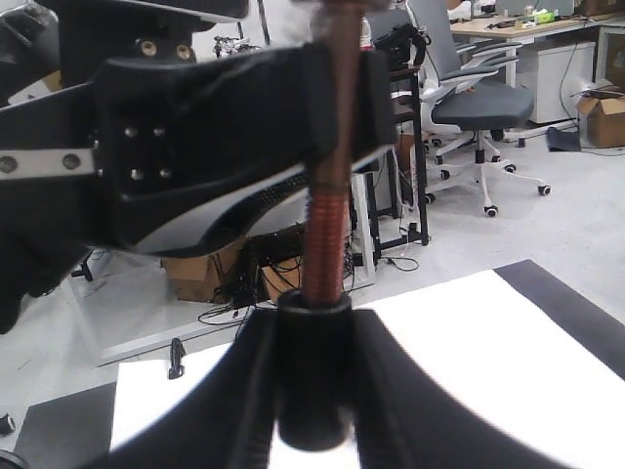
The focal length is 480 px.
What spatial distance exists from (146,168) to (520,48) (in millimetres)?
3689

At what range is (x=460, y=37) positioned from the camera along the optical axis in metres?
3.433

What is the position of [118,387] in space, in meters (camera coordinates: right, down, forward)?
(-0.274, 0.247, 0.681)

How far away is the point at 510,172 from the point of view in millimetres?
2777

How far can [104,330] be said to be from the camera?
213.3 cm

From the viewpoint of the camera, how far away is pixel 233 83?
0.332ft

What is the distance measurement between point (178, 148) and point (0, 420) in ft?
6.602

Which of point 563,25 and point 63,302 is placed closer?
point 63,302

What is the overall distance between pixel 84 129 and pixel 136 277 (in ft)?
8.457

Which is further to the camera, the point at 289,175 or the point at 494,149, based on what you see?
the point at 494,149

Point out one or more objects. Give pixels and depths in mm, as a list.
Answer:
- black sleeve (312, 392): 104 mm

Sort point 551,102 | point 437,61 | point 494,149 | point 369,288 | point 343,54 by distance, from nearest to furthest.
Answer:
point 343,54 < point 369,288 < point 437,61 < point 494,149 < point 551,102

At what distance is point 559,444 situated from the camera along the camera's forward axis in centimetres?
49.4

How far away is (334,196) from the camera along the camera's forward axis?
96mm

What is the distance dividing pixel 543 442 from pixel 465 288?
0.287 meters

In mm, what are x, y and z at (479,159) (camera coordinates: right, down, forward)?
(934, -296, 2702)

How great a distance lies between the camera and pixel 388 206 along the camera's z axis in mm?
2592

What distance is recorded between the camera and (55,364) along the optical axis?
196.9cm
